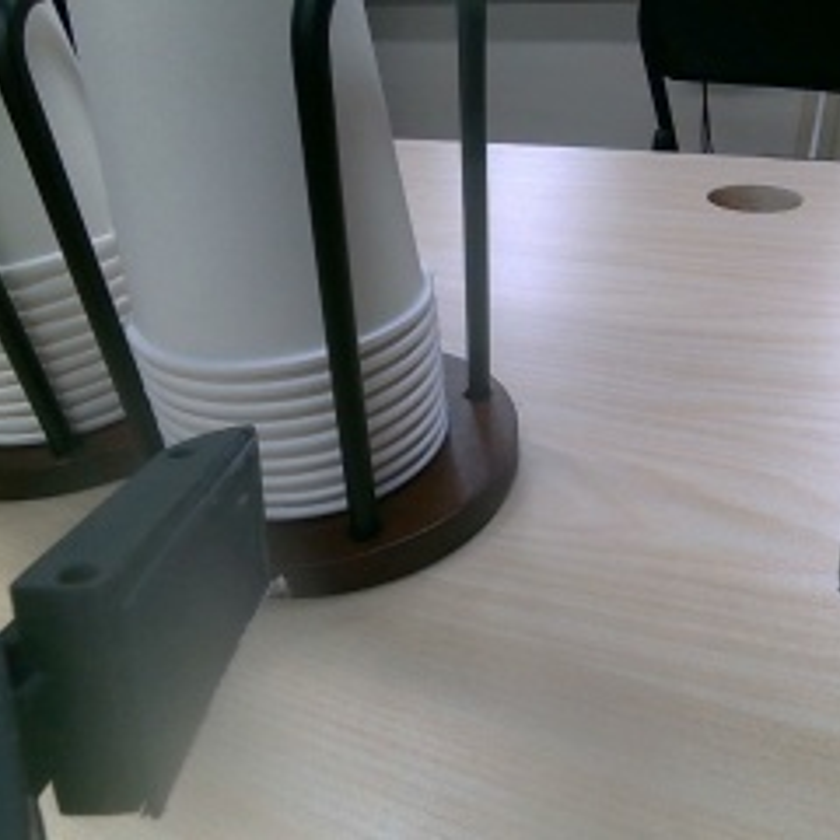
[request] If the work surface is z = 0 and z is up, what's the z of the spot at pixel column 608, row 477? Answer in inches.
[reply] Approximately 0.0 inches
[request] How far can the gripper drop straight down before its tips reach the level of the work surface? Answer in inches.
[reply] Approximately 2.5 inches
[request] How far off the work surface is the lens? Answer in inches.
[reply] Approximately 5.2 inches
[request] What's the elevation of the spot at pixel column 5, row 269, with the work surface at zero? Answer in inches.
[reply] Approximately 2.5 inches
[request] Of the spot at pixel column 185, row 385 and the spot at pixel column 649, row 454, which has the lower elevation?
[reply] The spot at pixel column 649, row 454
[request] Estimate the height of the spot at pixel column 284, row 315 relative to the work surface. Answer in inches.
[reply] Approximately 2.6 inches
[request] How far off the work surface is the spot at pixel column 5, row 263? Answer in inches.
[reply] Approximately 2.6 inches
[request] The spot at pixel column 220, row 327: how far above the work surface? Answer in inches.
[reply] Approximately 2.5 inches
